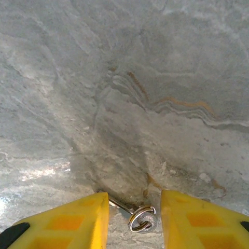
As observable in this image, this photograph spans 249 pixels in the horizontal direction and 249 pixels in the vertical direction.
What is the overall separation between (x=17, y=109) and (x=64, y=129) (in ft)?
0.07

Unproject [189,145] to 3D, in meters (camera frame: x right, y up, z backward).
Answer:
(0.029, -0.009, -0.089)

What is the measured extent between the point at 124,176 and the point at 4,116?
0.06 m

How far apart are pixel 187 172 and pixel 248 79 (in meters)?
0.05

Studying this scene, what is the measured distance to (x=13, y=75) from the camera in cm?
8.2

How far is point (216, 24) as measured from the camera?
0.07 metres

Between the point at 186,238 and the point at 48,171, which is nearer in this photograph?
the point at 186,238

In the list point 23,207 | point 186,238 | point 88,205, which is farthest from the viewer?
point 23,207

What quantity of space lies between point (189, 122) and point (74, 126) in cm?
4.9

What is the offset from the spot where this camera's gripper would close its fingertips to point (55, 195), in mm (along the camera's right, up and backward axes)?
(-38, 2, -5)

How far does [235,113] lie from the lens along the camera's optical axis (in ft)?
0.27

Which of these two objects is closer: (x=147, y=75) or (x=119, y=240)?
(x=147, y=75)

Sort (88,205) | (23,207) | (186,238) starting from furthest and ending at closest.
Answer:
(23,207)
(88,205)
(186,238)

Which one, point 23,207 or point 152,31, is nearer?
point 152,31

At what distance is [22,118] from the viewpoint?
0.285ft

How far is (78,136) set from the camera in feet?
0.29

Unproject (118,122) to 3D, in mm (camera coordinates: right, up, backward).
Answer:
(-3, 1, -86)

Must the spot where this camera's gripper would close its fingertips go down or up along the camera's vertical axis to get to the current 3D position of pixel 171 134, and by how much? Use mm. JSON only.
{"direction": "up", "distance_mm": 31}

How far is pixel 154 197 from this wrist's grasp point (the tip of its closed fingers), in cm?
1.0

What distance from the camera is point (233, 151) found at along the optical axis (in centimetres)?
8.9

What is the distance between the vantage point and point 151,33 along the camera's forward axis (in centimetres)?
7.5

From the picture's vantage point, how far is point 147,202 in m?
0.10

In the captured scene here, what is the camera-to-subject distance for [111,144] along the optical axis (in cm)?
8.9

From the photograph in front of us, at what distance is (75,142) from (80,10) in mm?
52

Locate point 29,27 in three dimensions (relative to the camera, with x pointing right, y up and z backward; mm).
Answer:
(-35, 36, -76)

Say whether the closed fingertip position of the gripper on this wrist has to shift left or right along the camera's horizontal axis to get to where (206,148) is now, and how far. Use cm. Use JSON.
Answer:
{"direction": "right", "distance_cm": 3.1}
